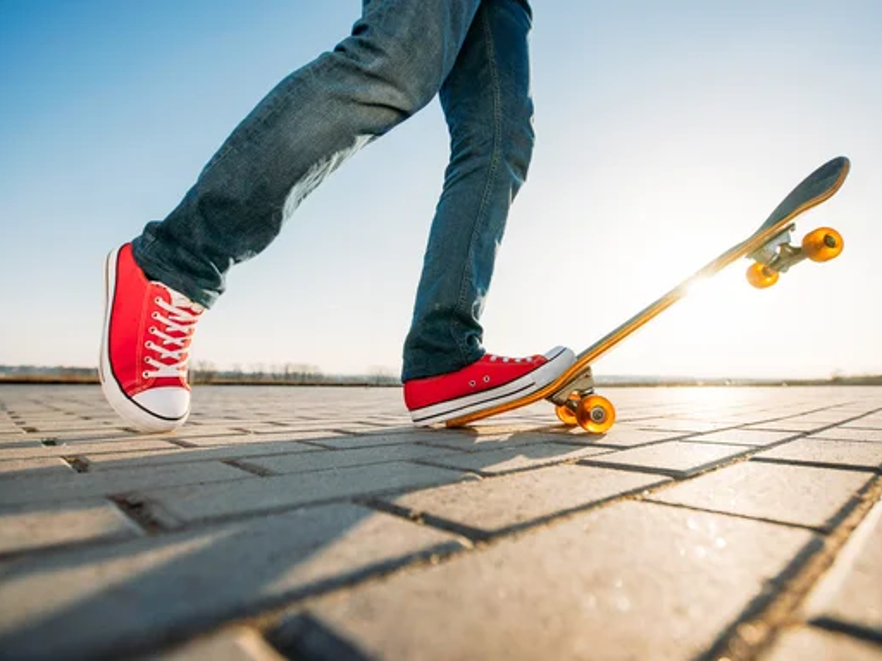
Depth-wise, which is further back, the red sneaker @ (145, 346) or the skateboard @ (760, 274)?
the skateboard

Tell me how far into the scene the skateboard truck @ (791, 253) sits, measured from the camera.
984 mm

Which is at a greater distance from the camera, the point at (119, 281) or the point at (464, 395)?
the point at (464, 395)

